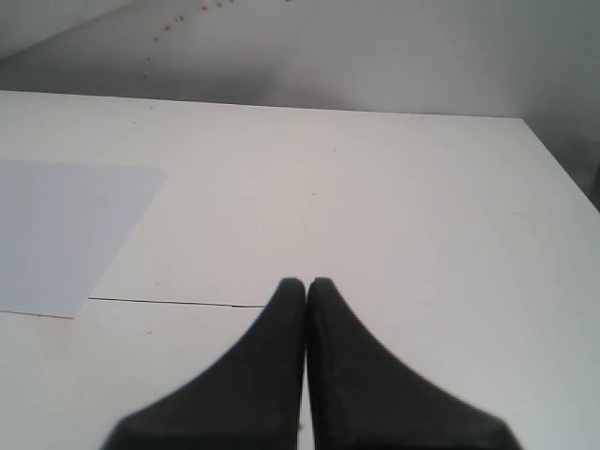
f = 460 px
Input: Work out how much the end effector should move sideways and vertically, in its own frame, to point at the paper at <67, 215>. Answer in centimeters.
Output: left by 21.5 cm / down by 8.7 cm
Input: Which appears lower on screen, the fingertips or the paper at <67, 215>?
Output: the fingertips
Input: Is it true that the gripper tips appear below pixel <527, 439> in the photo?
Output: no
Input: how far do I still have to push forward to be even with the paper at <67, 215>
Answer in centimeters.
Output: 30.8 cm
